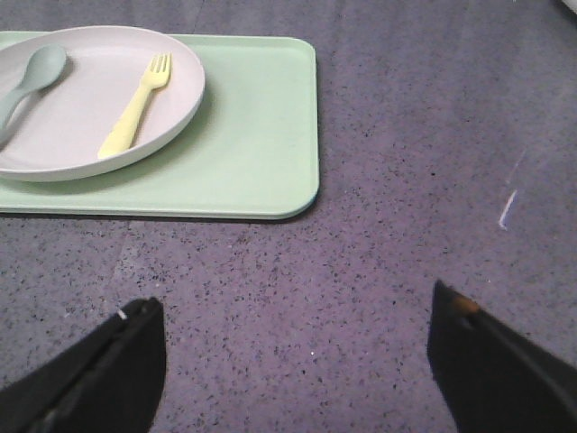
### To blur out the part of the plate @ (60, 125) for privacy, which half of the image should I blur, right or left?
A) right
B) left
B

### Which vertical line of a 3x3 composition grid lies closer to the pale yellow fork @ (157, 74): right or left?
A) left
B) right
A

